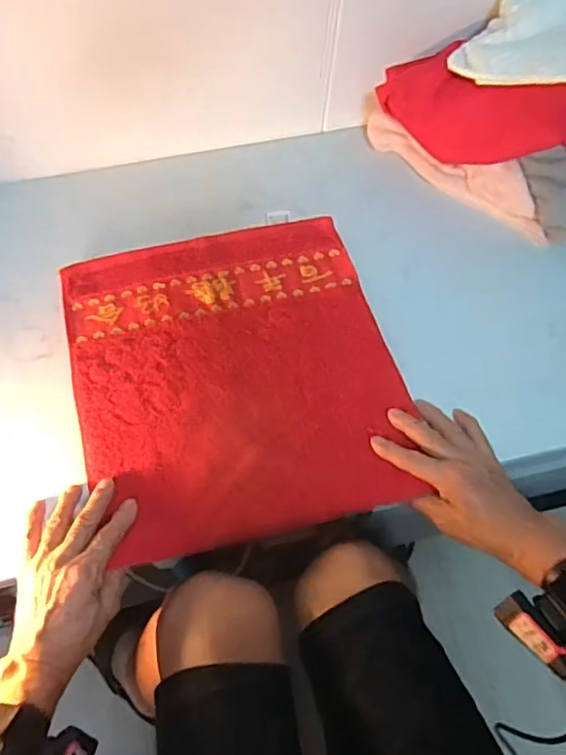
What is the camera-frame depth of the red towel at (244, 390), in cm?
60.6
